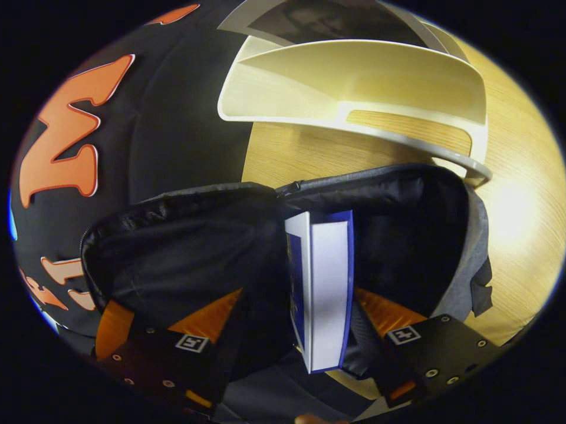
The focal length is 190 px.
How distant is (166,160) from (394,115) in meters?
0.44

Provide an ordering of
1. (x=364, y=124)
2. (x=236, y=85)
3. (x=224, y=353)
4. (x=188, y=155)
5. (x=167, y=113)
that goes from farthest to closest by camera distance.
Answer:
(x=188, y=155) → (x=167, y=113) → (x=364, y=124) → (x=236, y=85) → (x=224, y=353)

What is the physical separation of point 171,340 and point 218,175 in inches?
18.48

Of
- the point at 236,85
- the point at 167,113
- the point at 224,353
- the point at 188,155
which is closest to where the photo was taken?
the point at 224,353

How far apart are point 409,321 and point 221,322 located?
105 mm

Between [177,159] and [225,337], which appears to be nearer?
[225,337]

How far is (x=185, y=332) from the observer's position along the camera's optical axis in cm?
6.7

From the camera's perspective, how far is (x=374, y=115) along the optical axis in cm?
20.7

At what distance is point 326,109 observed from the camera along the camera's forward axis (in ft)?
0.78

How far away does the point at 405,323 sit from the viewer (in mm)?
67

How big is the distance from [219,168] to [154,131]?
0.21 meters

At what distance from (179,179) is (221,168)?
4.78 inches

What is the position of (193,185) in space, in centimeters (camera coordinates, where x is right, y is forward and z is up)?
(-22.3, 43.0, 7.7)

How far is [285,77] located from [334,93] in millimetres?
83

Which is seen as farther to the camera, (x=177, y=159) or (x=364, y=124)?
(x=177, y=159)

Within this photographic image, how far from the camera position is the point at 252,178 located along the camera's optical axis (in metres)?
0.49

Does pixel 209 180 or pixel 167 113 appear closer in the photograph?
pixel 167 113

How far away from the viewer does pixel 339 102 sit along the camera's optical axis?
0.784 ft

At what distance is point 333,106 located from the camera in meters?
0.24

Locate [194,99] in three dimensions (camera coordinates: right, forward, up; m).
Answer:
(-0.206, 0.325, 0.297)

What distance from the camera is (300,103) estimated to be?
8.47 inches

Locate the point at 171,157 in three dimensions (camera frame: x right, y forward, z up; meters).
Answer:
(-0.252, 0.357, 0.142)

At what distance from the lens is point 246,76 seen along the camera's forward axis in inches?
5.93
